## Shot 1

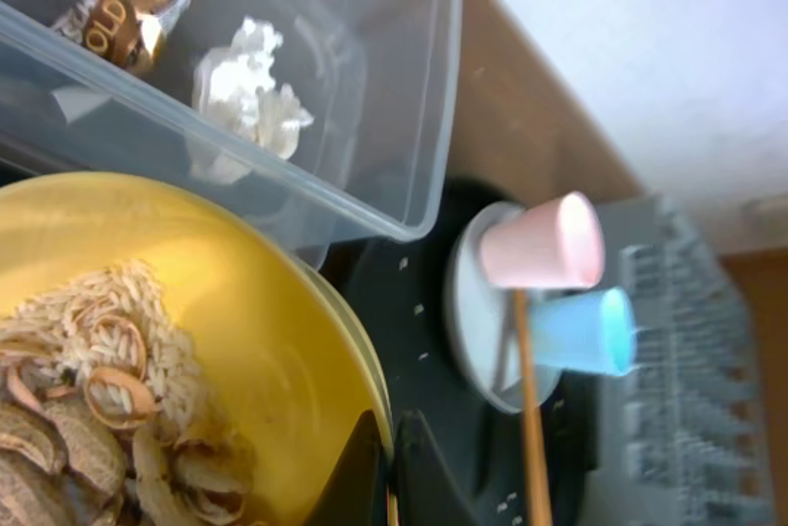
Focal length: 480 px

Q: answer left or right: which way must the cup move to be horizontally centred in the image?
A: left
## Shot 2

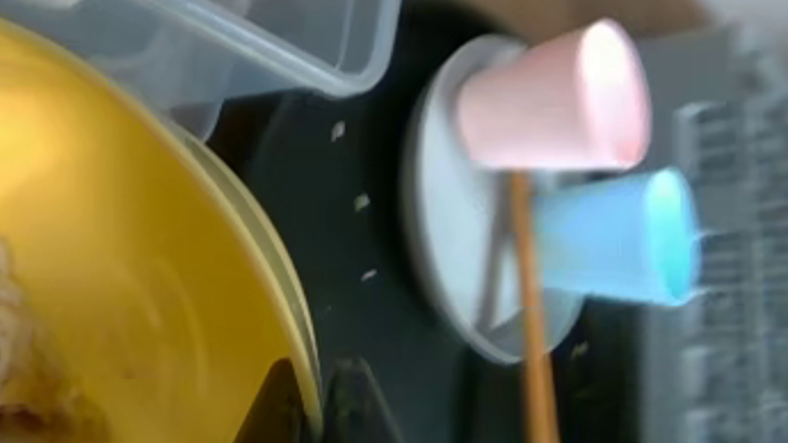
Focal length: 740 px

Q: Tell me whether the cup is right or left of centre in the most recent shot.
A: right
